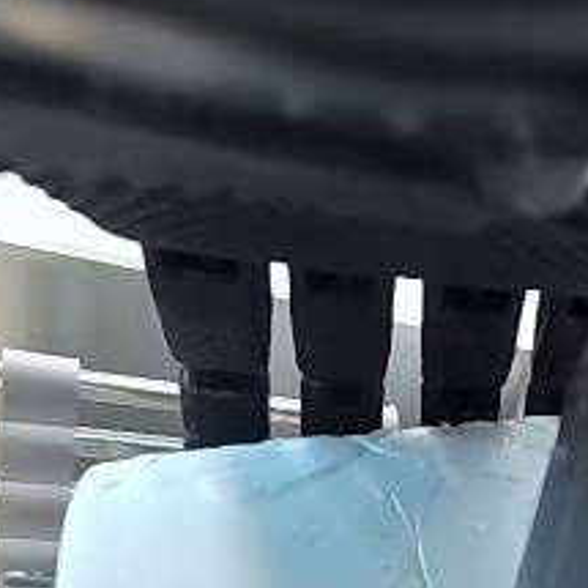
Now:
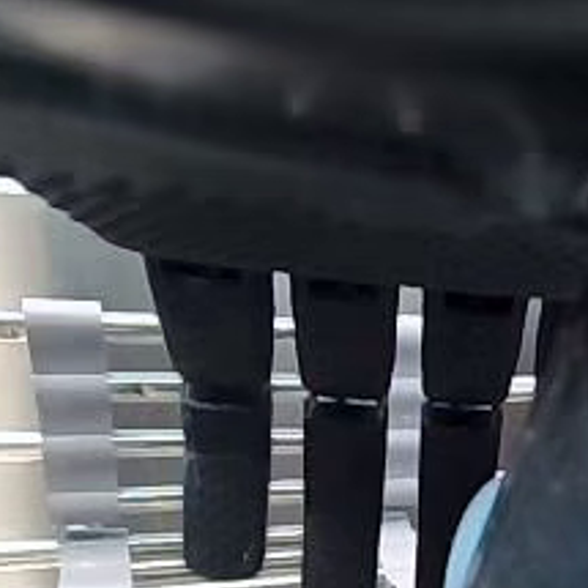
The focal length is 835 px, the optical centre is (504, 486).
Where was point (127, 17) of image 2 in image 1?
on the gripper
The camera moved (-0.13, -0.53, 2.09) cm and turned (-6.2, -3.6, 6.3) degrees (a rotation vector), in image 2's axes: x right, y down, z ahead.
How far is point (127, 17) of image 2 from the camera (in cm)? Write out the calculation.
Same point in image 1: it moves with the camera, so can't triangulate
Estimated depth ≈ 4.9 cm
